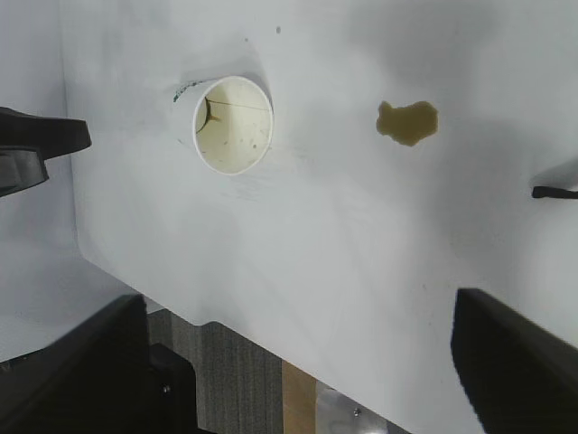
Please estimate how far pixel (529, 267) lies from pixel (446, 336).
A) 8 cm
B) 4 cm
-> A)
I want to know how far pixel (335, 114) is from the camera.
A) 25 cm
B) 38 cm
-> B)
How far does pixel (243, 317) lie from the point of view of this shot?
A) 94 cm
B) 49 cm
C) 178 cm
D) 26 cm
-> B)
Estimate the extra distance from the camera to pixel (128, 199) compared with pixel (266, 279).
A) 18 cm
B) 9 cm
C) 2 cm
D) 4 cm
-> A)
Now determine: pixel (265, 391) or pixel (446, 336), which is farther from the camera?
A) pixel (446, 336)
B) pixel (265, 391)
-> B)
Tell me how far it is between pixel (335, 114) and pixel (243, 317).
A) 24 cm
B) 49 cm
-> A)
